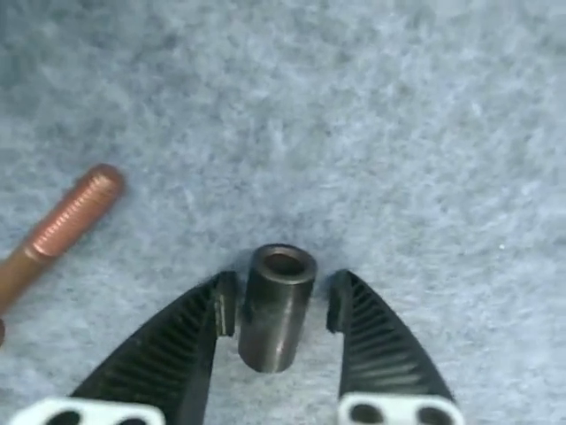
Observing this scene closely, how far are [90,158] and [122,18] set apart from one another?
0.03 meters

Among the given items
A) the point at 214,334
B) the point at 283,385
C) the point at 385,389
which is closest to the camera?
the point at 385,389

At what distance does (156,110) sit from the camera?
3.71 inches

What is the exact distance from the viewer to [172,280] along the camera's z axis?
4.65 inches

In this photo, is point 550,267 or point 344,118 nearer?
point 344,118

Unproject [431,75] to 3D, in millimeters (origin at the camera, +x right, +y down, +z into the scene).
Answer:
(35, -29, 91)

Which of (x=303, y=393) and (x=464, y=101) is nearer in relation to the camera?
(x=464, y=101)

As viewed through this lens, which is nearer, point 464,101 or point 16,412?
point 464,101

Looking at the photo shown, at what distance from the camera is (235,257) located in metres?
0.12

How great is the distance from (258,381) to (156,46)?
108 millimetres

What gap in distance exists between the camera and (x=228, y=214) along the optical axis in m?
0.11

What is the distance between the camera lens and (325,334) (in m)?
0.13

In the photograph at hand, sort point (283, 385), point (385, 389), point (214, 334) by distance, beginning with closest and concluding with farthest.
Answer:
point (385, 389) → point (214, 334) → point (283, 385)

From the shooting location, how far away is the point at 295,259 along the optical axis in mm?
110

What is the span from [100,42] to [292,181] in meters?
0.05

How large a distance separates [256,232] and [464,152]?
0.187ft

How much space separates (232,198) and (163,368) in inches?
1.71

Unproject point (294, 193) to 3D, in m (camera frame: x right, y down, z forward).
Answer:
(0.005, -0.003, 0.105)

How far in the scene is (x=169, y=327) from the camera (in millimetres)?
95

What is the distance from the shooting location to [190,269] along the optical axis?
0.382ft

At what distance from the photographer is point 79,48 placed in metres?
0.09

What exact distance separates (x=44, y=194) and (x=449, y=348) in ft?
0.43

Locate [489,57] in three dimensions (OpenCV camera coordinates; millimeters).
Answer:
(47, -33, 90)
